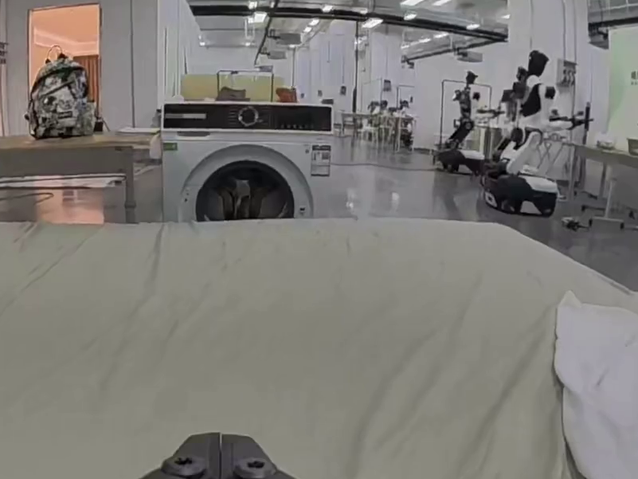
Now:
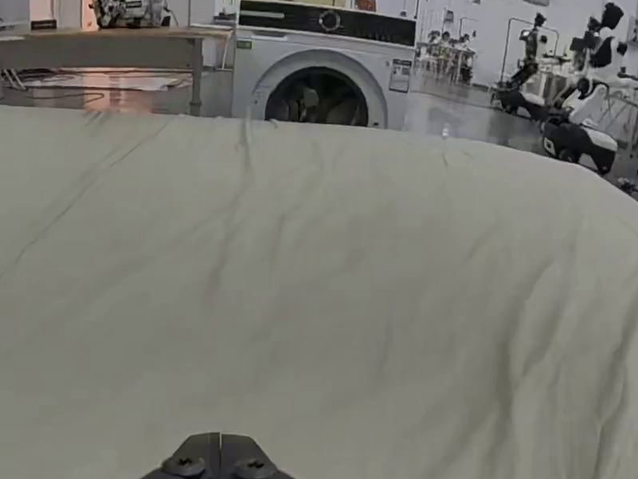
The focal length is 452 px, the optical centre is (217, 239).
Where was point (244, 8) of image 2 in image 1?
[169, 111]
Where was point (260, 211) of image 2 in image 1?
[158, 317]
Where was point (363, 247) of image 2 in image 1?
[245, 343]
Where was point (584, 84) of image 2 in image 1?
[517, 134]
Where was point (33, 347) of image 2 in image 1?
out of view
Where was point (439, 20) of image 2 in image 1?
[377, 90]
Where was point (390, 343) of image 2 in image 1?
[252, 430]
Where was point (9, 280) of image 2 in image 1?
out of view
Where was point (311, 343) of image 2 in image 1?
[180, 435]
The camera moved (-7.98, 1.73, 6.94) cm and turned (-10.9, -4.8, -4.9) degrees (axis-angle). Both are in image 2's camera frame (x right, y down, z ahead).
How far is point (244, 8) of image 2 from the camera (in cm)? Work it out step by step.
Match in image 1: (169, 111)
Lens distortion: too large to triangulate
Estimated depth ≈ 132.3 cm
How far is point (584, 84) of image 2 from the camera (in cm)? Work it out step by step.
Match in image 1: (517, 134)
Lens distortion: too large to triangulate
Estimated depth ≈ 315.8 cm
